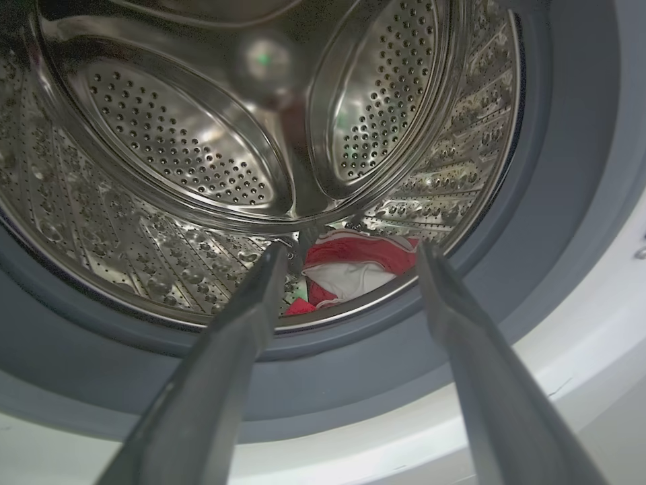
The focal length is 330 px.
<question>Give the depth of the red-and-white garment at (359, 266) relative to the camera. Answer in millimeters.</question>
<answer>420 mm</answer>
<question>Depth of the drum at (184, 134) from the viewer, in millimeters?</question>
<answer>496 mm</answer>
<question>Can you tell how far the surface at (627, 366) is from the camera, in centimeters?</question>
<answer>23.5 cm</answer>
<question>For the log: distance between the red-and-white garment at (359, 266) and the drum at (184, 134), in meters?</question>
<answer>0.318 m</answer>
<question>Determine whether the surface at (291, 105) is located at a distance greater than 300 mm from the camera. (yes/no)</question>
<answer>Yes</answer>
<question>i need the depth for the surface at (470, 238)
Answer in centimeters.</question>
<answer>24.7 cm</answer>
